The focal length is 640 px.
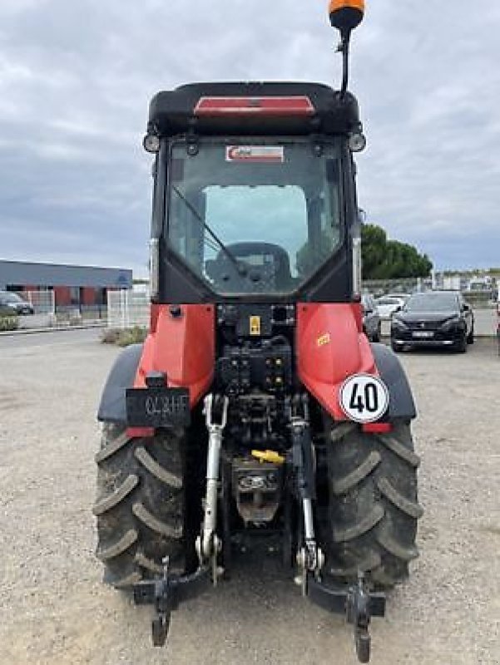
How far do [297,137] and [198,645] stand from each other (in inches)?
107

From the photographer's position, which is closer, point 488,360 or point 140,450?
point 140,450

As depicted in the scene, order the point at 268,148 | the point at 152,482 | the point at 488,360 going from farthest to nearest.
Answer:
the point at 488,360, the point at 268,148, the point at 152,482

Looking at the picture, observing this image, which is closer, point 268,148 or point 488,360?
point 268,148

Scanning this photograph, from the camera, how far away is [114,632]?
10.6 feet

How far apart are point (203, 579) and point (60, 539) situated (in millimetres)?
1917

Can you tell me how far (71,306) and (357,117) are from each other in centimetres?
4796

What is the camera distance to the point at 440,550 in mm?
4141

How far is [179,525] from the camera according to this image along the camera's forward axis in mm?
3037

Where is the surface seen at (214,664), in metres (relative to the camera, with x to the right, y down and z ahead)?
(-0.16, 1.52, 2.93)

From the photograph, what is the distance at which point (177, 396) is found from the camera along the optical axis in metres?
2.95

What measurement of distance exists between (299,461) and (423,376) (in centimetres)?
967

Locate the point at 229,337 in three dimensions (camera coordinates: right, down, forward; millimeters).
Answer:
(-118, 26, 3635)

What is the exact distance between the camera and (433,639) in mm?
3127

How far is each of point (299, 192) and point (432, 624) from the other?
242 cm

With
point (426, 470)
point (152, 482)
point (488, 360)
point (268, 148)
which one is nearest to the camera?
point (152, 482)

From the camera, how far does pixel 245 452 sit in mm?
3324

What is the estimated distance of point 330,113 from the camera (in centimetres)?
348

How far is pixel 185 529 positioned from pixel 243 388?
778 millimetres

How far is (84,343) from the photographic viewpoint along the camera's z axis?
22.5m

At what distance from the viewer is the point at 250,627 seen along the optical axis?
324cm

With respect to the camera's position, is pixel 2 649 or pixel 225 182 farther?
pixel 225 182

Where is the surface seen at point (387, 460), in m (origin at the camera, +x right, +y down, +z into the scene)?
(0.66, 0.61, 3.07)
